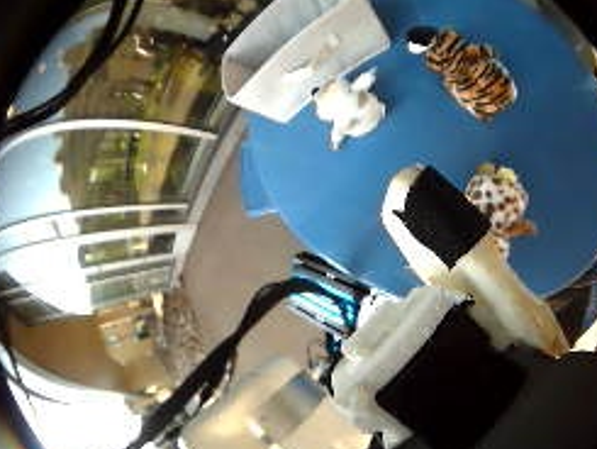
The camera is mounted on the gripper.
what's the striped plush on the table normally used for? playing with or cuddling
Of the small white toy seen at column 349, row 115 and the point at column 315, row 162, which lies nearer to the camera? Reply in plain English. Between the small white toy seen at column 349, row 115 and the point at column 315, row 162, the one more in the foreground is the small white toy seen at column 349, row 115.
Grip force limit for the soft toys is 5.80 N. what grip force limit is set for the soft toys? The grip force limit is 5.80 N.
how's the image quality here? It's a bit soft and low-res, with strong wide-angle distortion and bright daylight at the windows.
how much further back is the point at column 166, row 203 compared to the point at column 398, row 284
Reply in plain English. Compared with the point at column 398, row 284, the point at column 166, row 203 is farther from the lens by 183.7 cm.
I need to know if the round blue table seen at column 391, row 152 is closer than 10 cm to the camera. No
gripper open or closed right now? looks open
